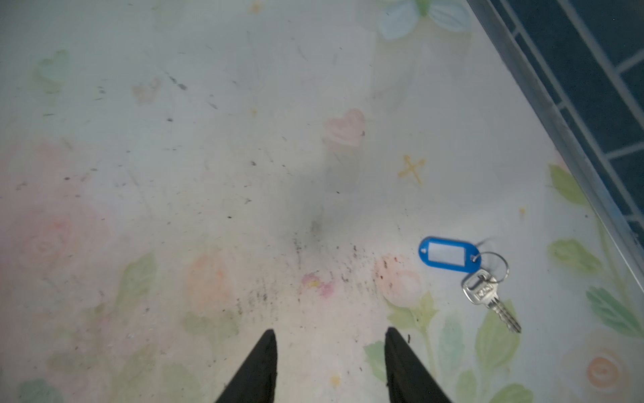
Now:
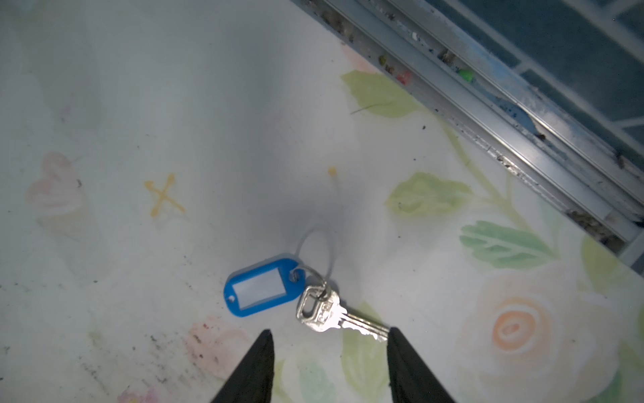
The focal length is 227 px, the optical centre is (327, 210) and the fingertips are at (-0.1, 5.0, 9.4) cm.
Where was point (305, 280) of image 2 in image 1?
[480, 264]
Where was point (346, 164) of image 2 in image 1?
[532, 210]
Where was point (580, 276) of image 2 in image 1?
out of view
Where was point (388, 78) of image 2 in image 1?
[574, 179]
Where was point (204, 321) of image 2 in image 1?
[396, 256]
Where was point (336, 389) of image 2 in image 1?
[464, 350]
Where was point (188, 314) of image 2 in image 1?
[388, 245]
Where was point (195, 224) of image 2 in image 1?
[422, 194]
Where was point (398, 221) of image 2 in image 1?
[551, 260]
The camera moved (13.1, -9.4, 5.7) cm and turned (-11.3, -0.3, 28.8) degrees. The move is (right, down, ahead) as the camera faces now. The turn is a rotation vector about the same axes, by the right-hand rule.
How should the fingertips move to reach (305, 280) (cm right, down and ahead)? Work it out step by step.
Same point in image 1: (480, 264)
Lens distortion: small
With the camera's turn undone = (480, 264) rotated by (11.3, 0.3, -28.8) degrees = (479, 140)
Parallax in x = 479 − 305 = 174 px
Pixels from centre = 479 − 327 = 152 px
Depth = (focal length × move right − pixels from centre × move ahead) / parallax = (227 × 13.1 − 152 × 5.7) / 174 = (2973.7 − 866.4) / 174 = 2107.3 / 174 = 12.1 cm
Right of the camera ≈ -1.2 cm
Down from the camera ≈ 3.5 cm
Offset = (right, down, depth) − fingertips = (-1.2, 3.5, 12.1) − (-0.1, 5.0, 9.4) = (-1.1, -1.5, 2.7) cm
Between the fingers? no
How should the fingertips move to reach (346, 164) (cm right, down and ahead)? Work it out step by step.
Same point in image 1: (532, 210)
Lens distortion: small
With the camera's turn undone = (532, 210) rotated by (11.3, 0.3, -28.8) degrees = (509, 59)
Parallax in x = 509 − 346 = 163 px
Pixels from centre = 509 − 327 = 182 px
Depth = (focal length × move right − pixels from centre × move ahead) / parallax = (227 × 13.1 − 182 × 5.7) / 163 = (2973.7 − 1037.4) / 163 = 1936.3 / 163 = 11.9 cm
Right of the camera ≈ 1.0 cm
Down from the camera ≈ -2.2 cm
Offset = (right, down, depth) − fingertips = (1.0, -2.2, 11.9) − (-0.1, 5.0, 9.4) = (1.1, -7.2, 2.5) cm
Between the fingers? no
